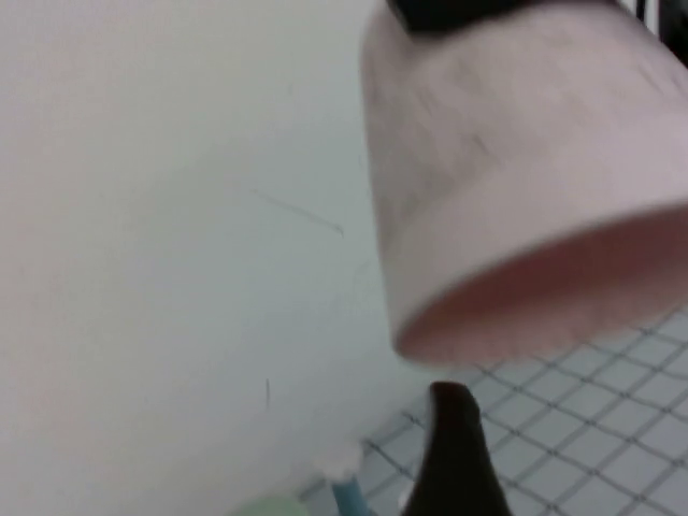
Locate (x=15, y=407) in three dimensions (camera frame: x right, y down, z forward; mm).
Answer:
(-201, 88, 402)

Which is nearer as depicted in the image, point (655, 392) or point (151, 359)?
point (151, 359)

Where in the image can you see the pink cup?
(516,173)

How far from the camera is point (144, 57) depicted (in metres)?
0.402

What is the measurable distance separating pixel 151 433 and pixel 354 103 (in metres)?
0.279

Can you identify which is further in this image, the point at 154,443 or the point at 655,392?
the point at 655,392

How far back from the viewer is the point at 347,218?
0.513m

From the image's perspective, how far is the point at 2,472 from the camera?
0.403 m

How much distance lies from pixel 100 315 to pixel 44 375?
0.159 feet

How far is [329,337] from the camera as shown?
53.5 centimetres

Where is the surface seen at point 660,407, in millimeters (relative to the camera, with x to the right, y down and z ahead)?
(274, 126, 575)

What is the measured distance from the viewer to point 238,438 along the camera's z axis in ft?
1.661

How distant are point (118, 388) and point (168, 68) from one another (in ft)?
0.695

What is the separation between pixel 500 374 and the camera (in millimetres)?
675

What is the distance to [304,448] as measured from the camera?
0.550m

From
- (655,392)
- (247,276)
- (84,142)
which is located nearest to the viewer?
(84,142)

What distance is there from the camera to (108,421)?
17.31 inches

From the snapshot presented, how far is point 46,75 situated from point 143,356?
0.614 ft
